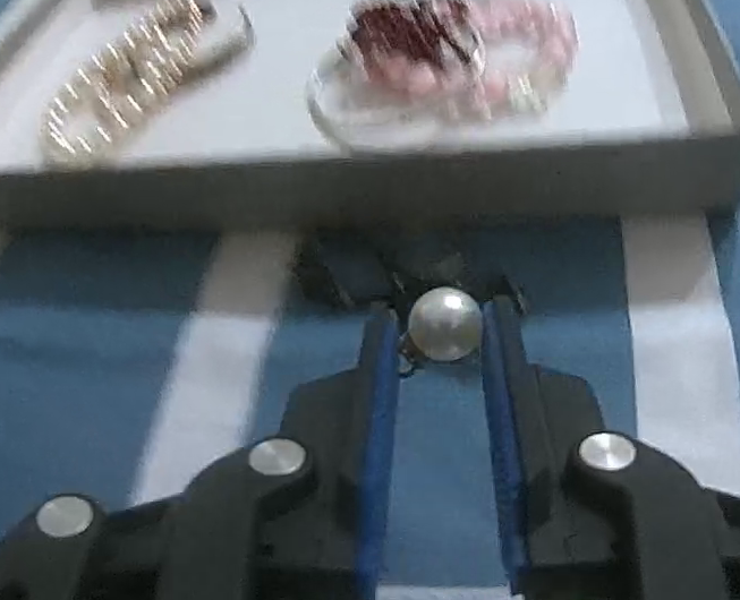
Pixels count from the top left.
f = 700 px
Need depth of pixel (x=722, y=173) from the camera.
A. 9.9 cm
B. 18.3 cm
B. 18.3 cm
Need depth of pixel (x=260, y=345) from the camera.
A. 41.1 cm
B. 20.4 cm
B. 20.4 cm
Need depth of pixel (x=505, y=219) from the camera.
A. 39.4 cm
B. 21.0 cm
B. 21.0 cm
Need depth of pixel (x=348, y=495) from the camera.
A. 1.2 cm
B. 2.3 cm
C. 7.7 cm
D. 4.2 cm
C. 7.7 cm
Need depth of pixel (x=196, y=63) from the camera.
A. 219.8 cm
B. 112.0 cm
C. 57.1 cm
D. 29.1 cm
D. 29.1 cm
Need depth of pixel (x=632, y=179) from the camera.
A. 18.8 cm
B. 32.2 cm
C. 11.0 cm
D. 54.9 cm
A. 18.8 cm
